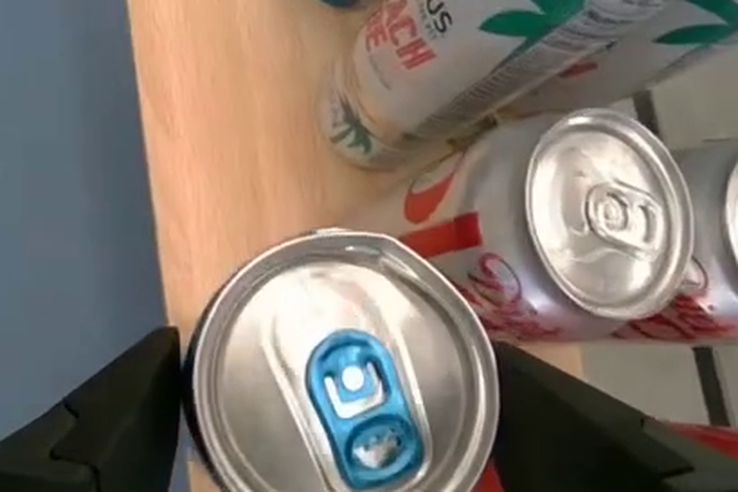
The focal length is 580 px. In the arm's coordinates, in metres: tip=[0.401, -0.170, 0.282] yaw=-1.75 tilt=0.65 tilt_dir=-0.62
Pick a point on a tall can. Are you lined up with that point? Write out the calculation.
Tall can: pixel (342, 366)
Spot straight below the gripper: (339, 369)
Error right in the picture ~ 0.000 m
Error up in the picture ~ 0.000 m
Picture right, in the arm's axes = (cos(yaw), sin(yaw)) = (cos(-1.75), sin(-1.75)) = (-0.178, -0.984)
Picture up, in the arm's axes = (-sin(yaw), cos(yaw)) = (0.984, -0.178)
Move = error right * picture right + error up * picture up = 0.000 * (-0.178, -0.984) + 0.000 * (0.984, -0.178) = (0.000, 0.000) m
New position = tip + move = (0.401, -0.170) + (0.000, 0.000) = (0.401, -0.170) m
Distance to move = sqrt(0.000**2 + 0.000**2) = 0.000 m
Lined up (within 0.02 m)? 0.000 < 0.02, so yes
